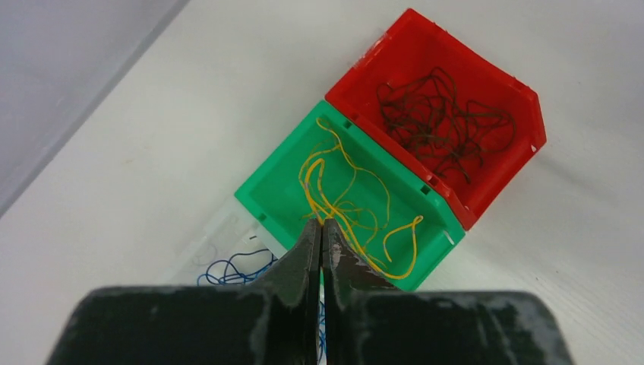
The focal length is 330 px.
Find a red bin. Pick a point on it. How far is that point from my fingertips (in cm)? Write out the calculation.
Where the fingertips would meet: at (322, 224), depth ~ 14.9 cm
Red bin: at (417, 49), depth ~ 32.9 cm
Ahead = object depth - fingertip depth = 32.9 - 14.9 = 18.0 cm
Right of the fingertips ~ 9.2 cm
Down from the fingertips ~ -15.4 cm
Distance = sqrt(ahead**2 + right**2 + down**2) = sqrt(18.0**2 + 9.2**2 + (-15.4)**2) = 25.4 cm
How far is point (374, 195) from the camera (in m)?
0.354
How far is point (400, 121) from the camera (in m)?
0.357
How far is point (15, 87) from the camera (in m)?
0.358
